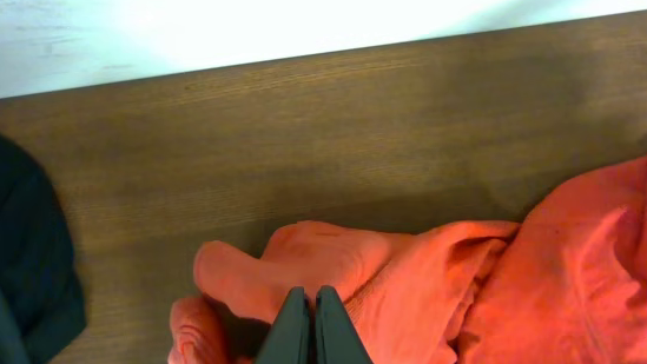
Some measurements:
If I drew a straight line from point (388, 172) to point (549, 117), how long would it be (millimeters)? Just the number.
172
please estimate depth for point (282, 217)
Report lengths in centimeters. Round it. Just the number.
34
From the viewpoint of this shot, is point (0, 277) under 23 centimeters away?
no
